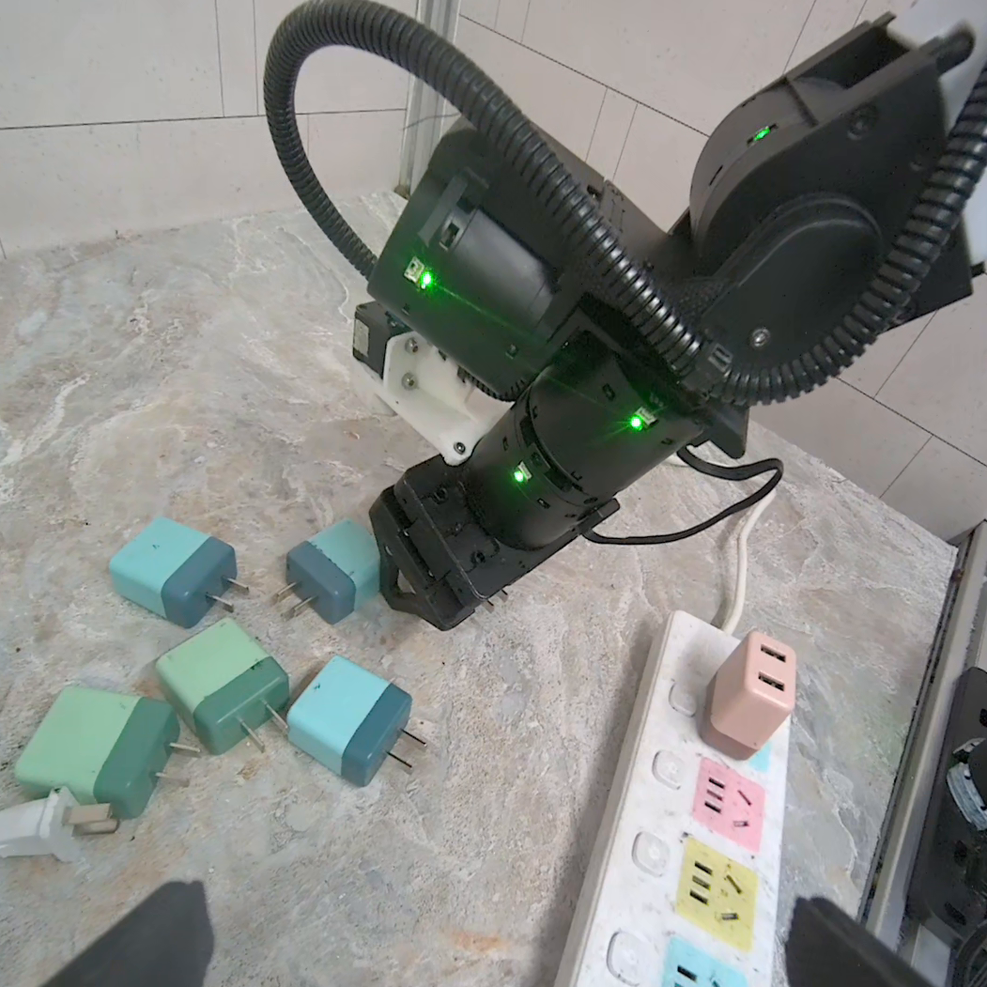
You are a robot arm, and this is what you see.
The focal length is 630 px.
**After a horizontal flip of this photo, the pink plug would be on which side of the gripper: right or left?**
Left.

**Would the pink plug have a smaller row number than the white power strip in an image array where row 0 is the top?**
Yes.

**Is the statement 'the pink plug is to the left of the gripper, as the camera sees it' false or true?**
False.

